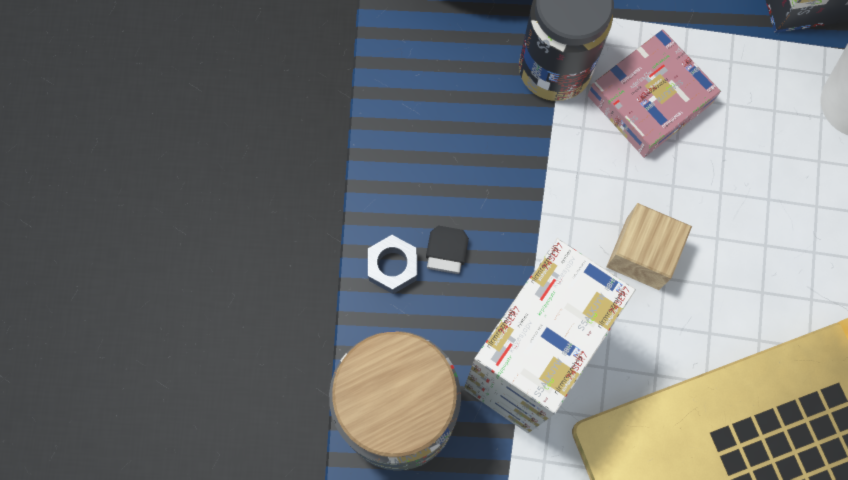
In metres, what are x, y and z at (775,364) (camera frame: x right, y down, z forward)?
(0.276, 0.098, 0.819)

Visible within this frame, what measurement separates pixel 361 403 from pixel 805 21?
0.52m

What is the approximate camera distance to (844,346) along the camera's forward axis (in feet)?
2.70

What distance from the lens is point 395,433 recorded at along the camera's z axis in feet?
2.22

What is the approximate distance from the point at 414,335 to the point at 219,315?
81.3cm

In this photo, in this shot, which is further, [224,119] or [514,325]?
[224,119]

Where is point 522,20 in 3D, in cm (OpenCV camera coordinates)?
(8.6, -19.1, 90.7)

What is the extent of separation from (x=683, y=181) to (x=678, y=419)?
7.83 inches

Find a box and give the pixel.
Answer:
(547, 337)

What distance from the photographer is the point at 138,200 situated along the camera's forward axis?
4.920 feet

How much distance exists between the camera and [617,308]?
0.67 metres

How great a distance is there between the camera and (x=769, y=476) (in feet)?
2.61

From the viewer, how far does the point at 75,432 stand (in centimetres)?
141.6

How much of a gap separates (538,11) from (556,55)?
4.0cm

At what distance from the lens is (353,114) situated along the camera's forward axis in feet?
2.90

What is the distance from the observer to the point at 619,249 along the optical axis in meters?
0.81

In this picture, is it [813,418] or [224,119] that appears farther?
[224,119]

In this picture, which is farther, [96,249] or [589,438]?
[96,249]
